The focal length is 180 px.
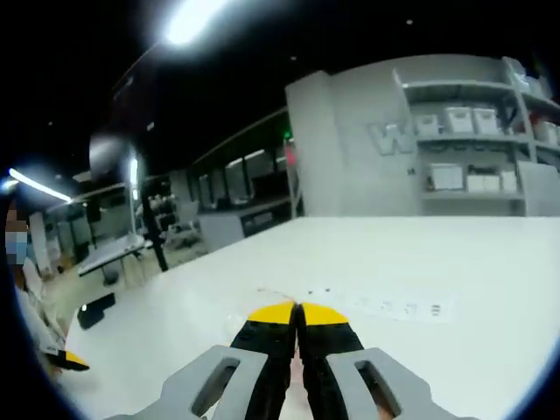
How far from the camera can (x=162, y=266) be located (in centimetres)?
59.2

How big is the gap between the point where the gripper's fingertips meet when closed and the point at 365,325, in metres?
0.164

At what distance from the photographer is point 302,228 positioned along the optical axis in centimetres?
79.7

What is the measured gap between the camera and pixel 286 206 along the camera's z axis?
2631mm

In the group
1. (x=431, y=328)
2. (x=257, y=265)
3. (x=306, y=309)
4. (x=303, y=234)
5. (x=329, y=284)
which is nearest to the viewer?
(x=306, y=309)

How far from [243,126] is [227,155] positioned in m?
0.793

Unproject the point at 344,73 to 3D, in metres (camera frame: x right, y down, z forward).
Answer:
(0.743, -1.975, 1.930)

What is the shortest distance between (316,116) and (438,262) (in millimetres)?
2498

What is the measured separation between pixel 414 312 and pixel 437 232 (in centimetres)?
36.6

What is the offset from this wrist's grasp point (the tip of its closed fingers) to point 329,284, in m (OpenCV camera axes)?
(0.065, 0.080, 0.217)

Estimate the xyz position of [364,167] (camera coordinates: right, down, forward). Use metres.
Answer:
(0.924, -0.613, 2.143)

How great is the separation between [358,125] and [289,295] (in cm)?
233.8

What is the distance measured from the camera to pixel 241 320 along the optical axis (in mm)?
276

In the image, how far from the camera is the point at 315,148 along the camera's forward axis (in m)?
2.434

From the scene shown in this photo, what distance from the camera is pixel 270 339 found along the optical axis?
0.070 metres

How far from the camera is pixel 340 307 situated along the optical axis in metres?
0.271

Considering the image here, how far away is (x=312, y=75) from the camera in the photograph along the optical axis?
2.140 meters

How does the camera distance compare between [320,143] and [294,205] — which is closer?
[320,143]

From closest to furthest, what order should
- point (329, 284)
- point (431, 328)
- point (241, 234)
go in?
1. point (431, 328)
2. point (329, 284)
3. point (241, 234)

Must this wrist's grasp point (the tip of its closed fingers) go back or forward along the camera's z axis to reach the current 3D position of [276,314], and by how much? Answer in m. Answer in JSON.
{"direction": "back", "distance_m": 0.033}

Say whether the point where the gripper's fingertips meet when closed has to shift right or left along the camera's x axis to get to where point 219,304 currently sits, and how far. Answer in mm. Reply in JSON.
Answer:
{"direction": "left", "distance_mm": 157}

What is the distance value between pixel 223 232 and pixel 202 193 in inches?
108.14

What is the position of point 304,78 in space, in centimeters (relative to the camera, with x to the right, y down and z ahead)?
(20.2, -207.8, 222.0)

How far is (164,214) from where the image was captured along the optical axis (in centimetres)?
324.5

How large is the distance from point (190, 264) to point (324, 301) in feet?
1.660

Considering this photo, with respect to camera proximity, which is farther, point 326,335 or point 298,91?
point 298,91

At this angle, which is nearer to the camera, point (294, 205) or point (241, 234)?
point (241, 234)
